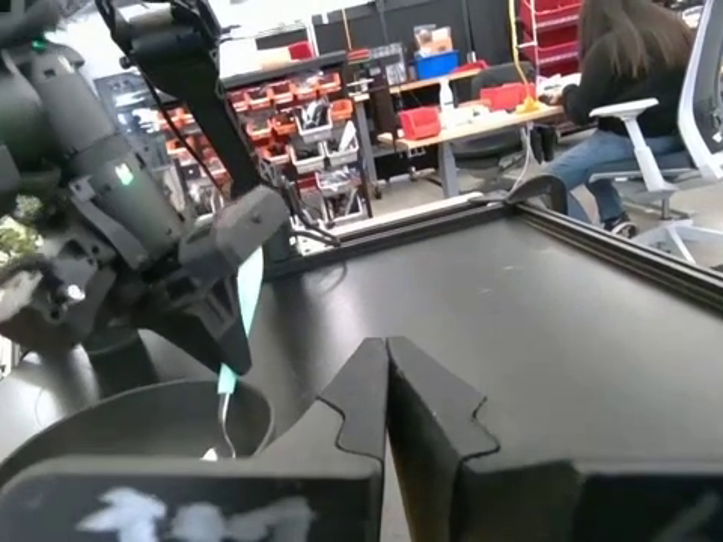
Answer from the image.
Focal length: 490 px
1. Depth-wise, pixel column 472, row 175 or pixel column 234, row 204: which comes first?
pixel column 234, row 204
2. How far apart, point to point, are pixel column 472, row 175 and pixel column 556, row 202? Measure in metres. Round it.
~2.5 metres
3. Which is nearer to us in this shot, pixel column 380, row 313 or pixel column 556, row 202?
pixel column 380, row 313
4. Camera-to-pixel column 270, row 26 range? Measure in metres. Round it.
~3.3 metres
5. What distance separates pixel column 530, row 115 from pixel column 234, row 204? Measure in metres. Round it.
~2.3 metres
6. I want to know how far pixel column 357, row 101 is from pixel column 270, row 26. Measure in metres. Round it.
~1.5 metres
